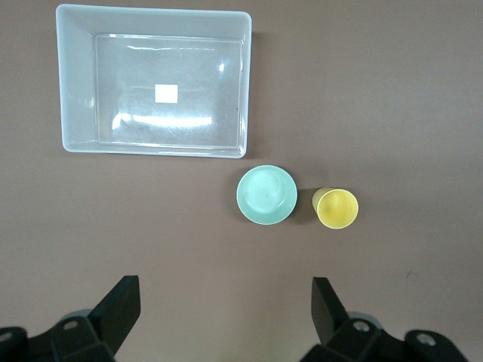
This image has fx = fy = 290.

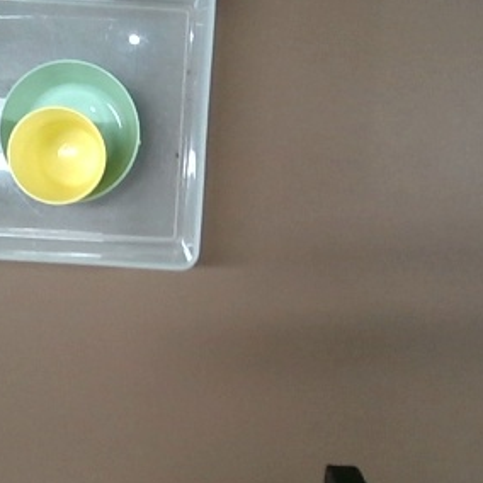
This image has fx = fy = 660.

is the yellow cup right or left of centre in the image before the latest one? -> right
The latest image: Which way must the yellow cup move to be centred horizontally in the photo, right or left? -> right
